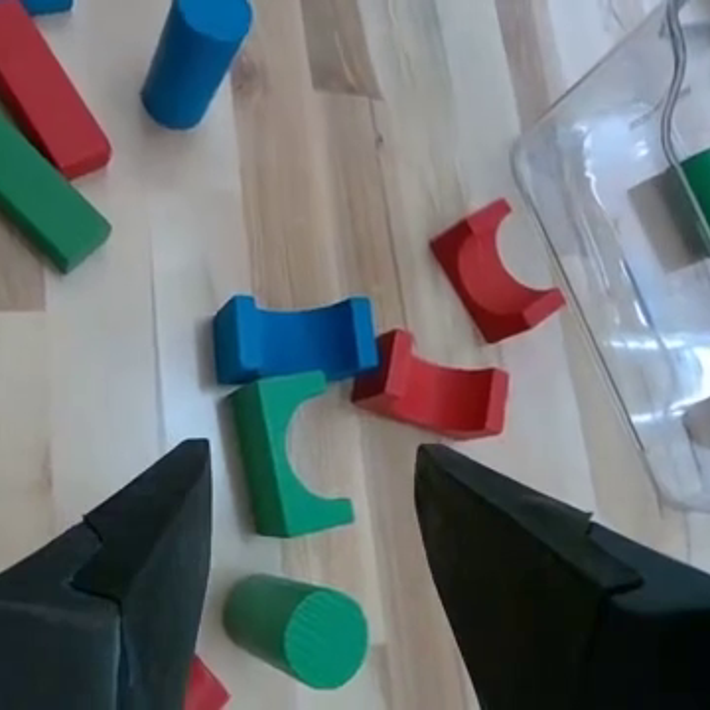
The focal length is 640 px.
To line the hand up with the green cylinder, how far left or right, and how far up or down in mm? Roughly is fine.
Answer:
2 millimetres left / 91 millimetres down
